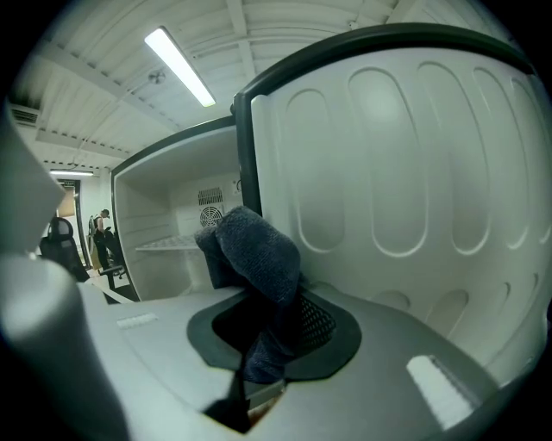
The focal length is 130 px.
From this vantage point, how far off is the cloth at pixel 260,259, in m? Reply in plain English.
0.084 m, roughly.
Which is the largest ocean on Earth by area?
The Pacific Ocean
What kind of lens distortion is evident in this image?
Wide-angle fisheye distortion
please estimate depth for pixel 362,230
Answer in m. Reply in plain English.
I'd estimate 0.088 m.
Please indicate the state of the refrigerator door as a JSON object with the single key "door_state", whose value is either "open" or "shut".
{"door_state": "open"}
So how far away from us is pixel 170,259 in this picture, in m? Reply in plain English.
0.370 m or so.
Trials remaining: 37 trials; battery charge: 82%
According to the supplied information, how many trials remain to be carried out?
There are 37 trials remaining.
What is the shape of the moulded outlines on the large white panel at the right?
Elongated, rounded ovals
